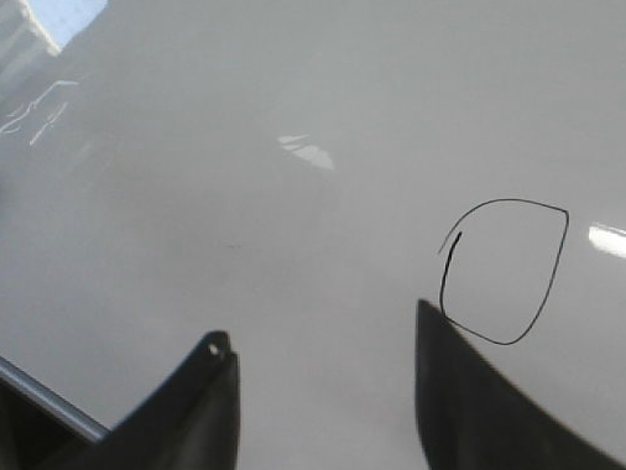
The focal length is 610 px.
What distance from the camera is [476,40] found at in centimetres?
44.0

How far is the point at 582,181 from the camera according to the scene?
39.8cm

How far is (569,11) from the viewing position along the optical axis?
414mm

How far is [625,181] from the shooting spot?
387 mm

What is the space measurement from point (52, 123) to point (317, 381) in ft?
1.257

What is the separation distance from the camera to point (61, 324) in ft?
1.928

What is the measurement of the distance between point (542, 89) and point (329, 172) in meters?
0.166

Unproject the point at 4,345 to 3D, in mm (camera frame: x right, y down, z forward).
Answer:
(-307, 110, 620)

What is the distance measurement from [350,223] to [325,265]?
3.8cm

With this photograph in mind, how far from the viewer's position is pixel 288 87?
0.506 m

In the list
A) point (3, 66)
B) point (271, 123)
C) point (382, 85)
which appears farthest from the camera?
point (3, 66)

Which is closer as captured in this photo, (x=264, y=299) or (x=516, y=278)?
(x=516, y=278)

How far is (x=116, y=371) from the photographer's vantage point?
0.554 meters

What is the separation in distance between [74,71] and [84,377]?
30.2 cm

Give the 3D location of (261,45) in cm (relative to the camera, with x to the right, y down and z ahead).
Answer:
(-4.5, -16.5, 52.3)

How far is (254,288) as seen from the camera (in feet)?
1.631

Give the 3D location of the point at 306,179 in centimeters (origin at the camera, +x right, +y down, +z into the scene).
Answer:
(-0.5, -4.4, 48.9)

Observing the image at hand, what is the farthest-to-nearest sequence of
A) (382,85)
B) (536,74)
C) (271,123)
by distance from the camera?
(271,123) > (382,85) > (536,74)

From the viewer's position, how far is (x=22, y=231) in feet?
2.035

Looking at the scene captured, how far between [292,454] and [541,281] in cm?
22.3

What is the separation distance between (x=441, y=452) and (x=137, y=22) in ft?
1.891

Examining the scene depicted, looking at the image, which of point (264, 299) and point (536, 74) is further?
point (264, 299)

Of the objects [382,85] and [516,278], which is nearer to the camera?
[516,278]
